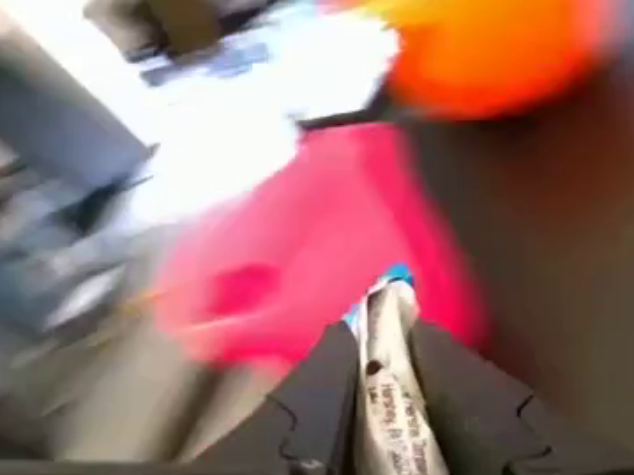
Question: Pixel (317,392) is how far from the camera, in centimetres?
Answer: 7.6 cm.

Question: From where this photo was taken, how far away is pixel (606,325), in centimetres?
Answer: 27.4 cm.

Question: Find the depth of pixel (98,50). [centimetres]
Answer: 302.8 cm.

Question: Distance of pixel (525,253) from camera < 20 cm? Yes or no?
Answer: No.

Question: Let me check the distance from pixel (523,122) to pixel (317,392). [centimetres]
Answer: 40.7 cm.

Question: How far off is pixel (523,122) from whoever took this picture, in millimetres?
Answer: 436 mm.

